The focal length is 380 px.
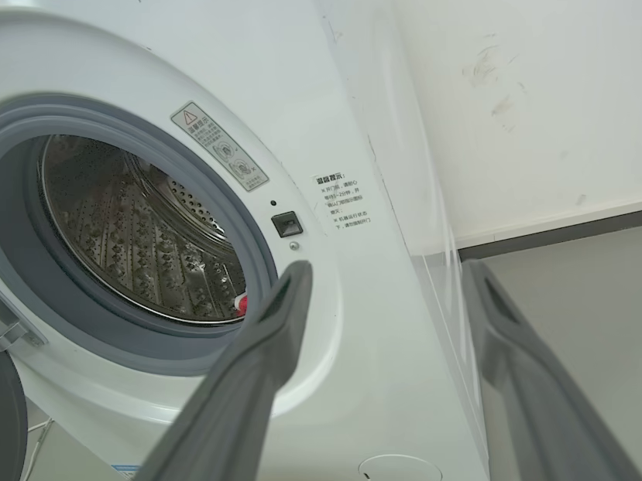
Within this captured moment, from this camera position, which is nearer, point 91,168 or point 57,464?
point 91,168

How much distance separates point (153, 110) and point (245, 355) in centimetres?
29.7

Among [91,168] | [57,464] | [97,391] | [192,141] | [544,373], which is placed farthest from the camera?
[57,464]

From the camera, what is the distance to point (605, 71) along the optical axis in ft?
2.201

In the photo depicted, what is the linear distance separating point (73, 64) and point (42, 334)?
379mm

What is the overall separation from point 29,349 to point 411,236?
20.87 inches

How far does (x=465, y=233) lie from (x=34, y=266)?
843mm

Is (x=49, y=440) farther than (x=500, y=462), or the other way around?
(x=49, y=440)

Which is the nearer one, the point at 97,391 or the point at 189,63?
the point at 189,63

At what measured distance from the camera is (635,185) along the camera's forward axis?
0.759 meters

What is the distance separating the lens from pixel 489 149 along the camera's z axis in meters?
0.820

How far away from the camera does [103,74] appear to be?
318 mm

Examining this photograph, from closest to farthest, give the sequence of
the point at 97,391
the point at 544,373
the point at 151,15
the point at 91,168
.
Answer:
the point at 544,373
the point at 151,15
the point at 97,391
the point at 91,168

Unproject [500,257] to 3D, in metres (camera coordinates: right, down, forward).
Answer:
(0.469, 0.042, 0.947)

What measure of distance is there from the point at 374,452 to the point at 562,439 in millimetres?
498

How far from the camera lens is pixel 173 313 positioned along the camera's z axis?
61.7cm

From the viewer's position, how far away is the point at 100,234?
71.6 centimetres

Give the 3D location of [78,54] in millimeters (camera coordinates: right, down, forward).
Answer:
(-180, -140, 313)

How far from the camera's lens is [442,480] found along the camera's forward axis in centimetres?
49.7

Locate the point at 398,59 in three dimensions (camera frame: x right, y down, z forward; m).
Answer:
(0.113, -0.267, 0.557)

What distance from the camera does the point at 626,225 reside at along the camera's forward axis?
81.1cm

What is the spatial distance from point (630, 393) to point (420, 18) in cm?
76.3

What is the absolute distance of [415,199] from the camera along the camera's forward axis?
16.06 inches
